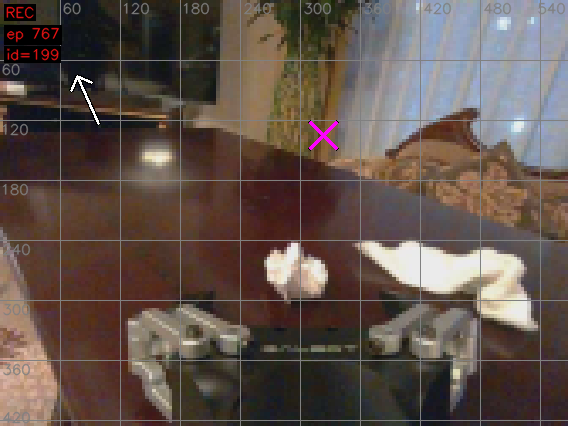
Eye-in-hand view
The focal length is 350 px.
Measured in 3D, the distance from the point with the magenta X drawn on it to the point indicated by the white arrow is 1.75 meters.
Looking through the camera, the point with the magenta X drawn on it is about 2.78 meters away.
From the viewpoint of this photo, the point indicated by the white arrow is 2.17 meters away.
